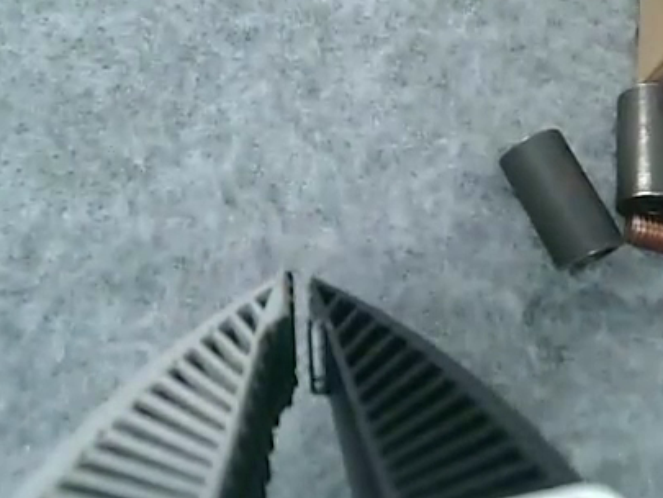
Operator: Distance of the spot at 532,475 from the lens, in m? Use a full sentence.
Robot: Along the camera's viewing axis, the spot at 532,475 is 0.091 m out.
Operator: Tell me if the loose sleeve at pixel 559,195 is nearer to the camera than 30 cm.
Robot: yes
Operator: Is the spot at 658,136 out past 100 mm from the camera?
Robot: yes
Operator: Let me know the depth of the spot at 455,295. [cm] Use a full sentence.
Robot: The spot at 455,295 appears at a camera distance of 18.0 cm.
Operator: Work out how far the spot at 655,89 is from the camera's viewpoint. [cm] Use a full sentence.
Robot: The camera sees the spot at 655,89 at a depth of 18.7 cm.
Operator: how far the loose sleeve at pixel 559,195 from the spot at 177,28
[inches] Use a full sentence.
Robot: Taking depth into account, the loose sleeve at pixel 559,195 and the spot at 177,28 are 4.2 in apart.
